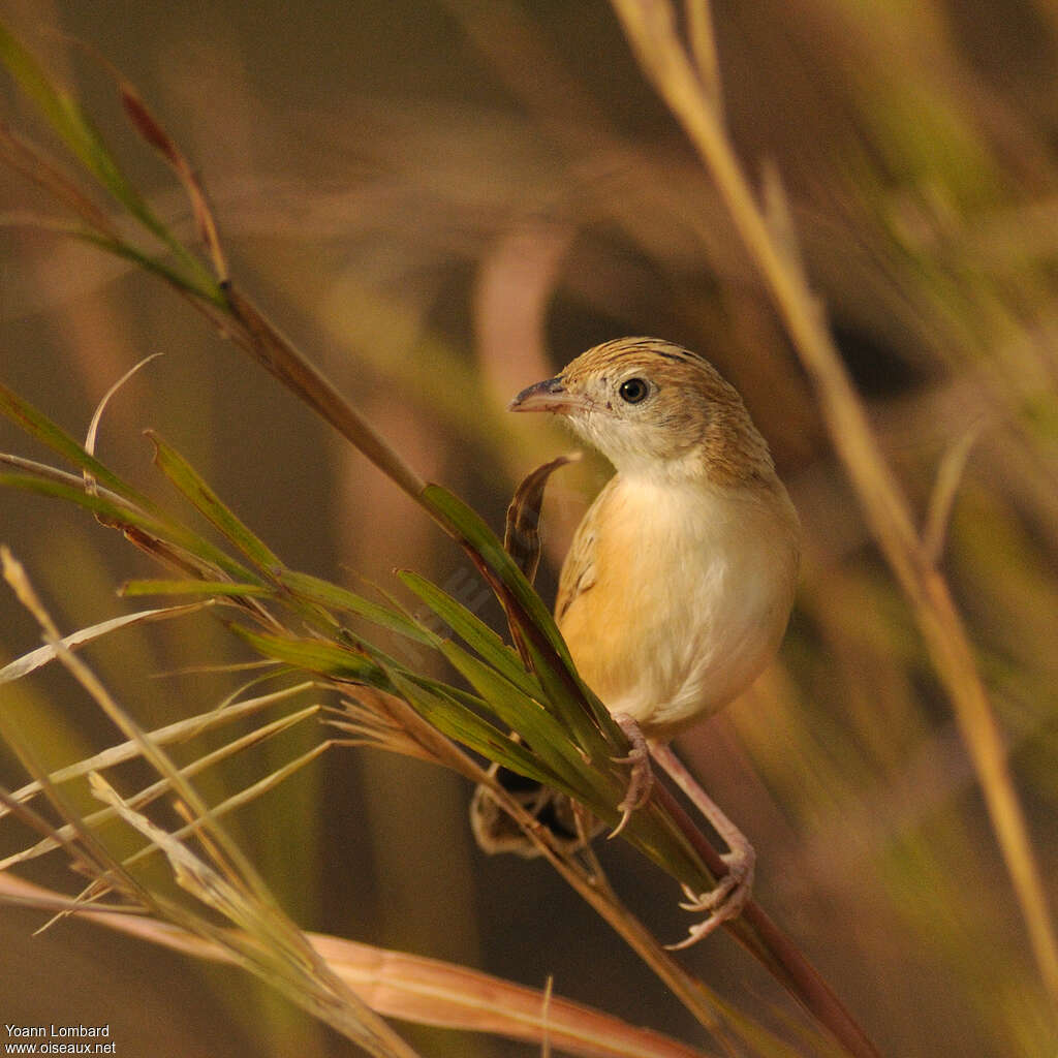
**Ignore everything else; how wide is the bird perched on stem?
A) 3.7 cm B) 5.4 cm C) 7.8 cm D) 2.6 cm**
A

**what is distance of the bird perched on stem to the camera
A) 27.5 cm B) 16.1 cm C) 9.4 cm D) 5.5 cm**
A

